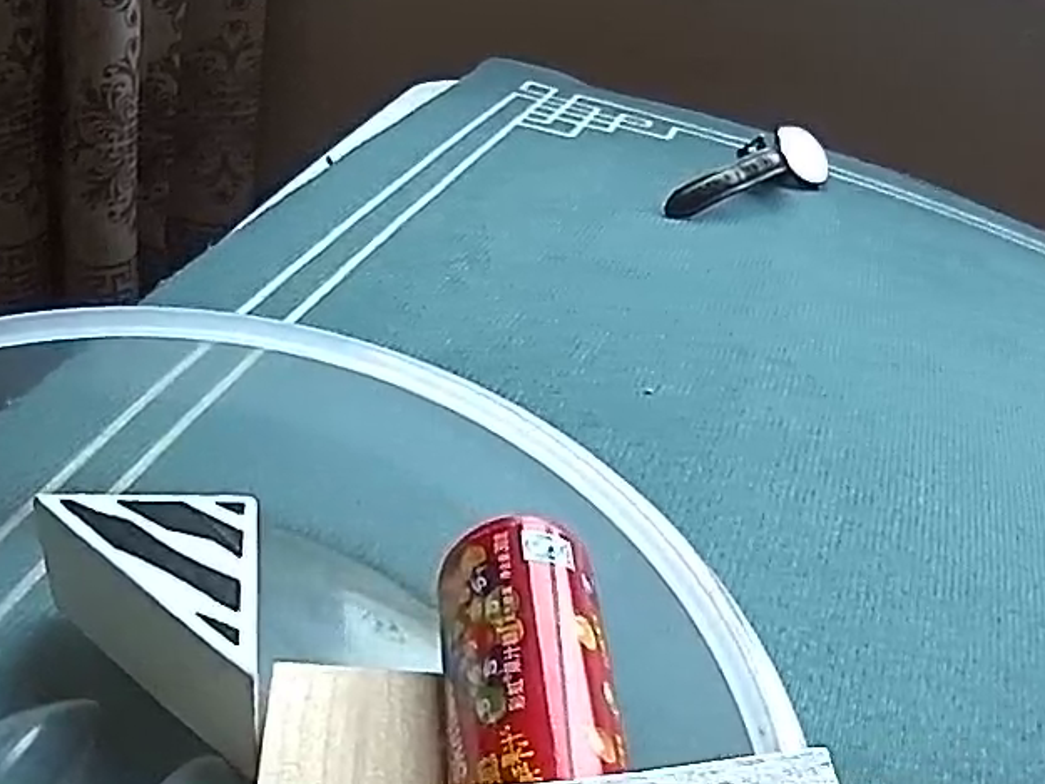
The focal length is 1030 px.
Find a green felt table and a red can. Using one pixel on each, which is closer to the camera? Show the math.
Green felt table: at (1040, 505), depth ≈ 26.9 cm
Red can: at (530, 656), depth ≈ 15.4 cm
Comparison: 15.4 < 26.9
Answer: red can
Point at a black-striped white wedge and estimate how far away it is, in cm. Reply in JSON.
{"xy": [163, 597], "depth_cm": 15.9}
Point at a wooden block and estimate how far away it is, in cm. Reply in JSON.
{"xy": [346, 739], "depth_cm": 16.3}
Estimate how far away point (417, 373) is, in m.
0.211
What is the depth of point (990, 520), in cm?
26.0
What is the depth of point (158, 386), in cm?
22.3
